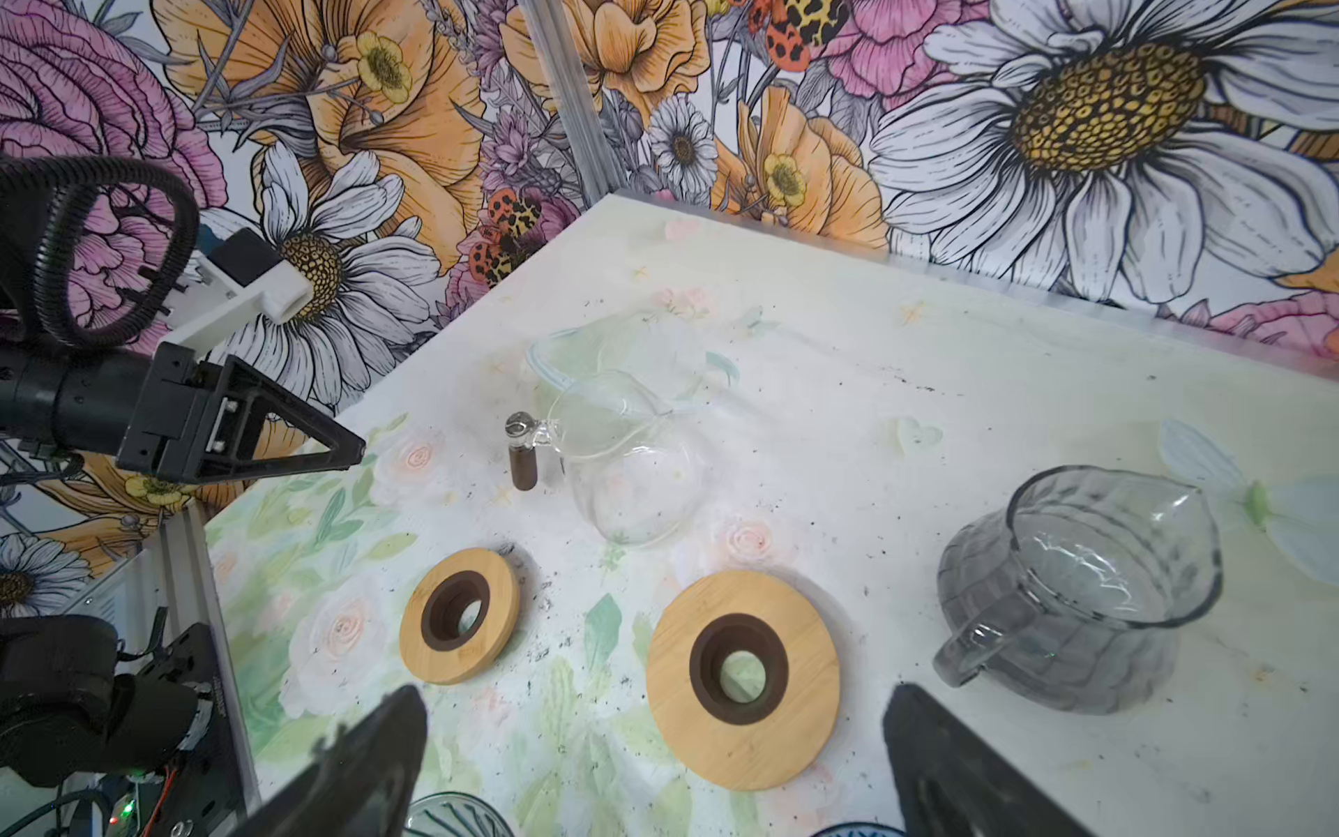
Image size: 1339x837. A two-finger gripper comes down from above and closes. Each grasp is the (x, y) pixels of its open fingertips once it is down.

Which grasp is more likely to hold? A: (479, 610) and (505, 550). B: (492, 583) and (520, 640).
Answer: A

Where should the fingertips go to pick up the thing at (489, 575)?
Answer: [[473, 614], [485, 713]]

